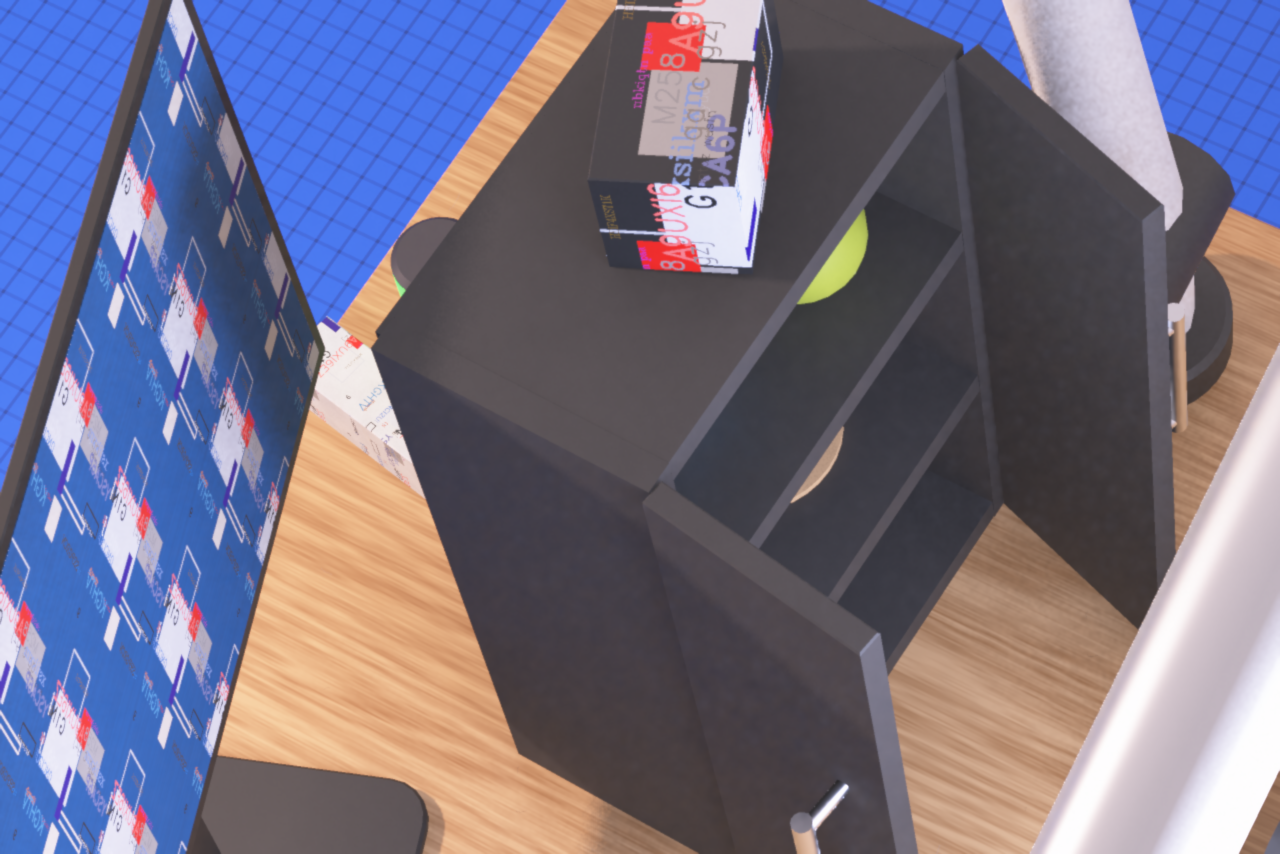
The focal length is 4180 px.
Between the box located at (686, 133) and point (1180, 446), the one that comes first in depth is the box located at (686, 133).
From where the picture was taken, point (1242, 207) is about 327 cm away.
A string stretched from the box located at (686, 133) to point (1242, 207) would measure 146 cm.
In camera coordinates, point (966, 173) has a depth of 207 cm.
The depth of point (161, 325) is 202 cm.
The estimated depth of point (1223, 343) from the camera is 237 cm.
